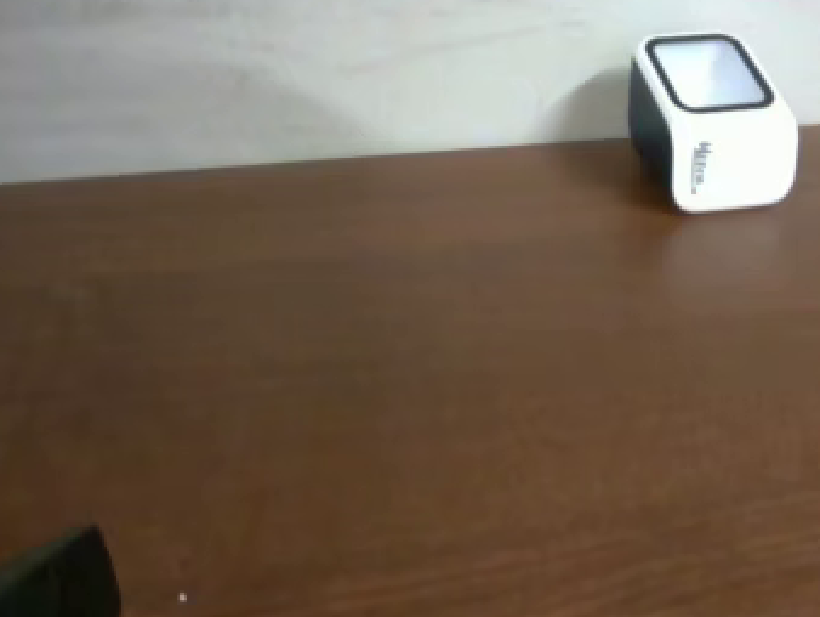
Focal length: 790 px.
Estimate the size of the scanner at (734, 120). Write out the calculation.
Actual size ~ 11.9 cm
Opposite edges: (629, 126), (794, 118)
Size in pixels = sqrt((794 - 629)**2 + (126 - 118)**2) = 165 px
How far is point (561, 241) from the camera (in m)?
0.507
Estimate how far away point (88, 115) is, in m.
0.579
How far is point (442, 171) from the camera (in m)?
0.596
